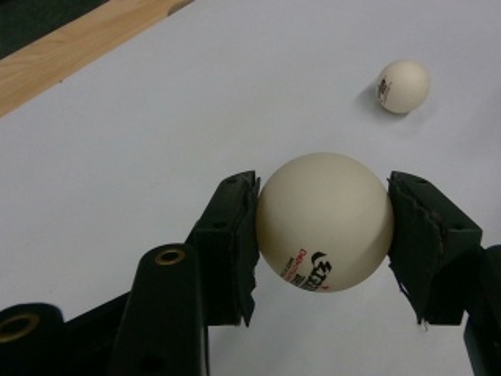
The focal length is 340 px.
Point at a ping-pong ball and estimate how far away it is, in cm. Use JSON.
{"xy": [403, 82], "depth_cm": 24.6}
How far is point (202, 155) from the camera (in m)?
0.25
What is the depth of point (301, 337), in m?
0.20
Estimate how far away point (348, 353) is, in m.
0.19
